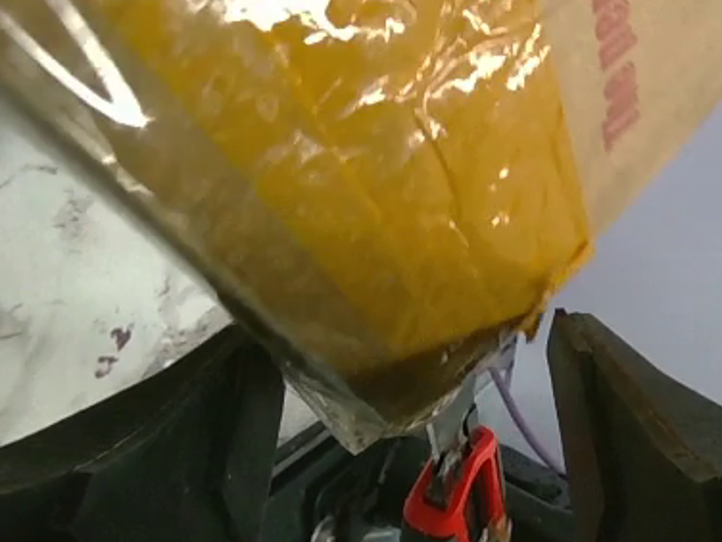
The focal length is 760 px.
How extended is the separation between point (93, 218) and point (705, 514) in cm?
23.5

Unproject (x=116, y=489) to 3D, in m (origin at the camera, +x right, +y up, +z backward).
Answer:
(-0.024, -0.021, -0.077)

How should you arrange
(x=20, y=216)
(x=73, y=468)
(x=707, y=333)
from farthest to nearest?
(x=707, y=333) > (x=20, y=216) > (x=73, y=468)

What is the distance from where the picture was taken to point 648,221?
2.314 ft

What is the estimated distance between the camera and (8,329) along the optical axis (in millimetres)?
242

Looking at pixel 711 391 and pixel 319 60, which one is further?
pixel 711 391

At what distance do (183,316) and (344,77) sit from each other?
0.238m

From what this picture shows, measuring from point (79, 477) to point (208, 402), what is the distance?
0.033m

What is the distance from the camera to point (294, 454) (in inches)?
16.84

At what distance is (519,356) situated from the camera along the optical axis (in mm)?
806

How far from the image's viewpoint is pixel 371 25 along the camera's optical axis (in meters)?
0.090

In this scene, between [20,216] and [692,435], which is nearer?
[692,435]

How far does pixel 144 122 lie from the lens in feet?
0.265

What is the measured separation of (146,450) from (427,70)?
56 millimetres

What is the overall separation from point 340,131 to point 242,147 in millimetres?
13

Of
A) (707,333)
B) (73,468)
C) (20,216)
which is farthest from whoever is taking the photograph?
(707,333)

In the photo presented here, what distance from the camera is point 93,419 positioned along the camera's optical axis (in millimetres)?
94

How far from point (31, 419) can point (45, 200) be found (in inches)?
2.83

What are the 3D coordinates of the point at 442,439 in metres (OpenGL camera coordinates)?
(0.021, -0.042, -0.192)

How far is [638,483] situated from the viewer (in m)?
0.083

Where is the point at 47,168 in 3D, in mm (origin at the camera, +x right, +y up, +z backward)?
(-95, 32, -240)

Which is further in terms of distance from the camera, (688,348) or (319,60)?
(688,348)

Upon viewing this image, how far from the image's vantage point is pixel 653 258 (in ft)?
2.325
